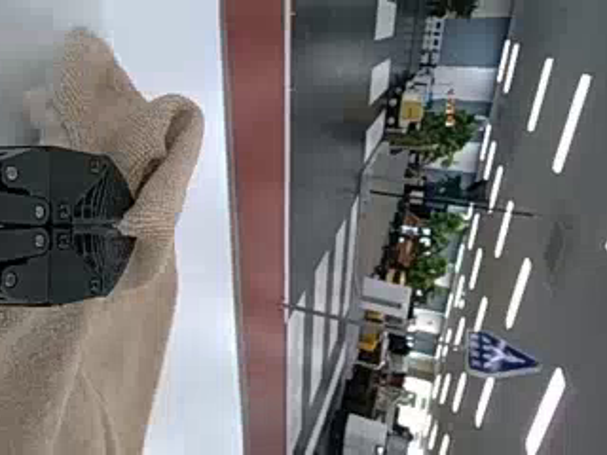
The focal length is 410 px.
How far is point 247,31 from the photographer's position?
2278mm

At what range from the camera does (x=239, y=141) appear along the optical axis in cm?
239.5

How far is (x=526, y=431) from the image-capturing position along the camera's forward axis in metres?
5.406

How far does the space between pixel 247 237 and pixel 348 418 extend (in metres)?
7.599

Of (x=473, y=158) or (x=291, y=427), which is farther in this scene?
(x=473, y=158)

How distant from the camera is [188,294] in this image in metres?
0.536

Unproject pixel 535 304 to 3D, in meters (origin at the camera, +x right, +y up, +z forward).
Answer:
(3.215, -1.069, 5.930)

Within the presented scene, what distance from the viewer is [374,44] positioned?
6252mm

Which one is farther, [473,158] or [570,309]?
[473,158]

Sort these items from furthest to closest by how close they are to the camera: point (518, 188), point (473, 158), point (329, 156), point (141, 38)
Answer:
1. point (473, 158)
2. point (518, 188)
3. point (329, 156)
4. point (141, 38)

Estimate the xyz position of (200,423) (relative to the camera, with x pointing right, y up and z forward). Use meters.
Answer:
(-0.162, -0.306, 0.629)

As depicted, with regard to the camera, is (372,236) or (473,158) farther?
(473,158)

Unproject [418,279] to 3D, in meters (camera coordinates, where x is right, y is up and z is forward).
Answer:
(2.909, -1.335, 10.756)

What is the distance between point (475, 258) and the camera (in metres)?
12.102

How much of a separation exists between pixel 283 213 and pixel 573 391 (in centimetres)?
340.1

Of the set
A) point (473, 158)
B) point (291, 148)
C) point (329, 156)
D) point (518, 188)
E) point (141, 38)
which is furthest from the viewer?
point (473, 158)

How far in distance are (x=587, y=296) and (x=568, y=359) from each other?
73.2 cm

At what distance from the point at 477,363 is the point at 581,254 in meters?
2.324

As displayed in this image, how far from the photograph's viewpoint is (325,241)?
5.085 metres

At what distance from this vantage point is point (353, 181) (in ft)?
20.989

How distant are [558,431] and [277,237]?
3.600m

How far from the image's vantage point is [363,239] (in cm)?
803.6

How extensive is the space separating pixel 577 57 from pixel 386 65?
2981 mm
